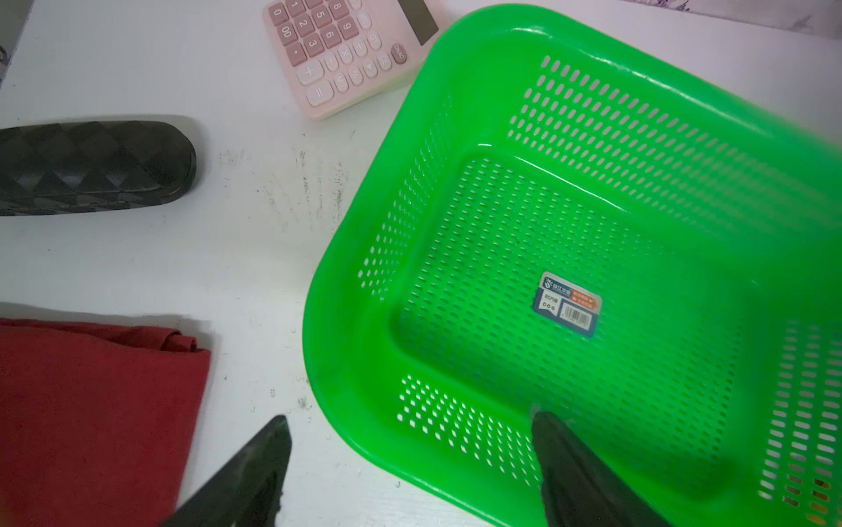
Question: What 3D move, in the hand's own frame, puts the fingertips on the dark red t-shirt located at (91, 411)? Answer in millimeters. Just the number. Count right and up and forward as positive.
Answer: [-219, -86, 72]

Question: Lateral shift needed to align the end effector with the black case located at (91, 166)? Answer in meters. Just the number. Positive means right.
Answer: -0.230

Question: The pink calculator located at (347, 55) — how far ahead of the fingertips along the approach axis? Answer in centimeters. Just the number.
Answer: 24.3

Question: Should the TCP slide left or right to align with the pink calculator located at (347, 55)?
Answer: left

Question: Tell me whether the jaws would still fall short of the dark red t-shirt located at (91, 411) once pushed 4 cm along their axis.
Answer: yes

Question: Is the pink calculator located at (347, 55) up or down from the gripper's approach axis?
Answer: up

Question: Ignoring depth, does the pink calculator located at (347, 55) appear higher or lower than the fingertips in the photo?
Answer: higher

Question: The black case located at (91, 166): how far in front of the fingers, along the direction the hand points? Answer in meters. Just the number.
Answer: 0.152

